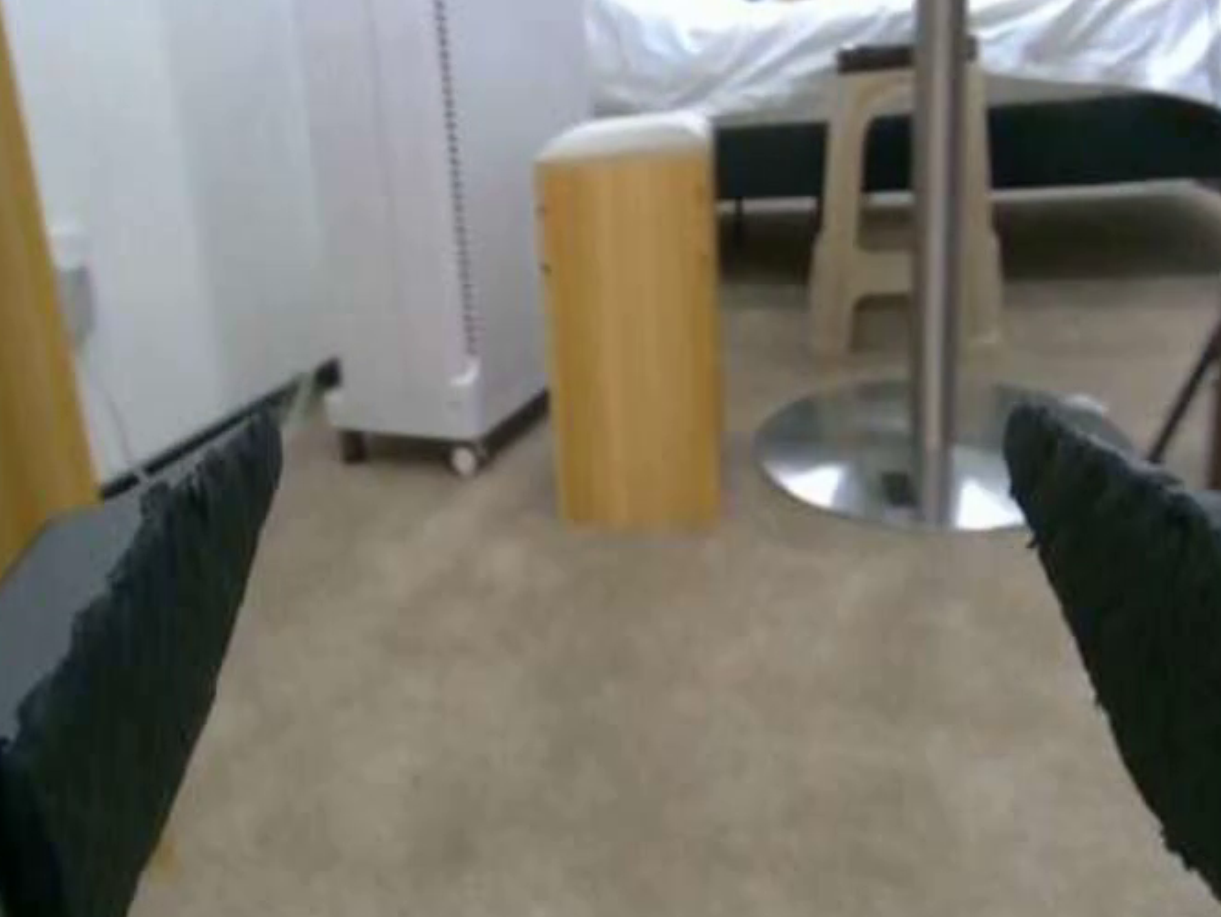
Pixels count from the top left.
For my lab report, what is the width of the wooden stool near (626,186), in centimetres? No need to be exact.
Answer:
I'd say 23 cm.
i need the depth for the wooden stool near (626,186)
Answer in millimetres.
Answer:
About 1189 mm.
